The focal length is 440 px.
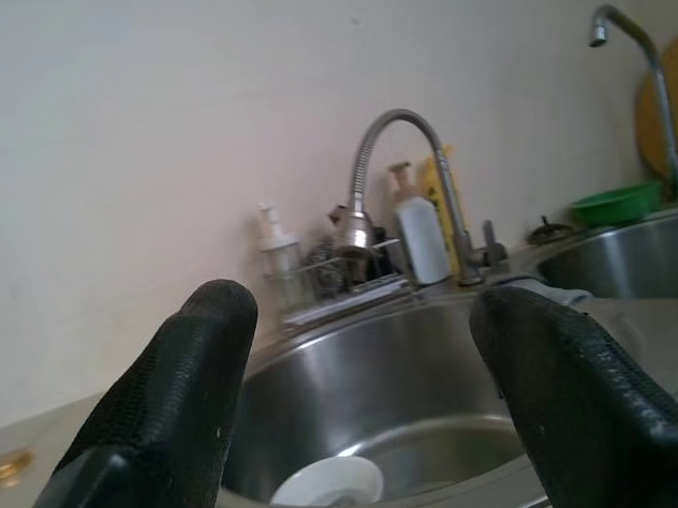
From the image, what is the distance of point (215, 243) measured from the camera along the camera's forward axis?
2.067 feet

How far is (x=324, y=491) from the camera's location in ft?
1.530

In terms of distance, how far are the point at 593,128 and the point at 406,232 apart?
48.8cm

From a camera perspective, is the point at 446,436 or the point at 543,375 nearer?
the point at 543,375

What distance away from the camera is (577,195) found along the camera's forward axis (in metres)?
0.825

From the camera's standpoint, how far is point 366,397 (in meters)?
0.564

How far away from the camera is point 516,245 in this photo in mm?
764

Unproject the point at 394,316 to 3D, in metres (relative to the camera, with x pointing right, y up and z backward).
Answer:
(0.074, -0.084, -0.585)

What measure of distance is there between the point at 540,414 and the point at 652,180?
978mm

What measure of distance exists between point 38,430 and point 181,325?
59.4 cm

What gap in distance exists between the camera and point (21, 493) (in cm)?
37.1

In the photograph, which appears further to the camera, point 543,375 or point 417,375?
point 417,375

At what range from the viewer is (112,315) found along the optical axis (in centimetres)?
59.8

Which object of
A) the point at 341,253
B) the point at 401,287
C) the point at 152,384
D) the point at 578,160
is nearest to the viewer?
the point at 152,384

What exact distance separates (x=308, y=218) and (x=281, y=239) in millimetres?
74

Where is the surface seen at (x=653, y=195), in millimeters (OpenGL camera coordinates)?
(529, 98, -723)

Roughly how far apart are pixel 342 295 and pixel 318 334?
0.071m

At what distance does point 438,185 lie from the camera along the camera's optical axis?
68.2 centimetres

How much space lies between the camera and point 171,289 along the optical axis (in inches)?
24.26

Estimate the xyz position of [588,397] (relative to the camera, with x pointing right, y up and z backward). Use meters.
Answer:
(0.038, -0.022, -0.065)

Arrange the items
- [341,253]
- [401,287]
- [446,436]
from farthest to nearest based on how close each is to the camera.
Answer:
[401,287] > [446,436] > [341,253]

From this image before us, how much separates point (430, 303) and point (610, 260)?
1.081 feet

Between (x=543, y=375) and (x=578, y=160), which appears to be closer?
(x=543, y=375)
